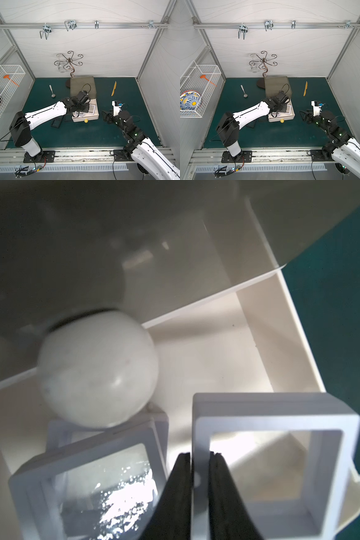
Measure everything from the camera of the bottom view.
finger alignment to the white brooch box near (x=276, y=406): right 3.2 cm, up 2.7 cm
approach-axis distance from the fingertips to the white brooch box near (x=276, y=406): 0.7 cm
